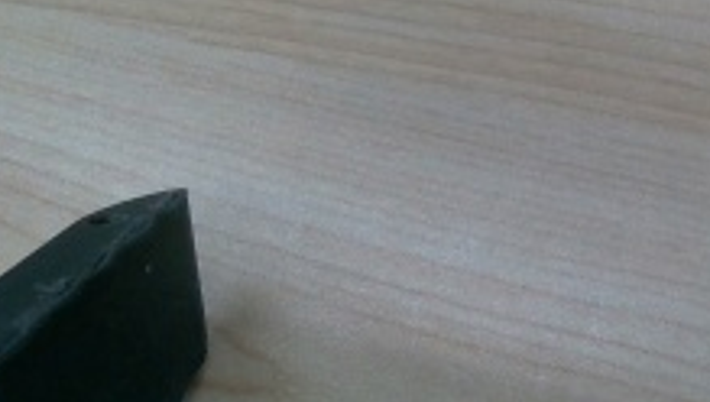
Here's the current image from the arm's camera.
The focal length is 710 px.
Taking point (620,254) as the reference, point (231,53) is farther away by 2.6 centimetres.
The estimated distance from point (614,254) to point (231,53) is 7.0 centimetres.
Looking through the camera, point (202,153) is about 11.5 centimetres away.
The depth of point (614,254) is 9.6 centimetres.
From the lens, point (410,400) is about 9.4 centimetres away.
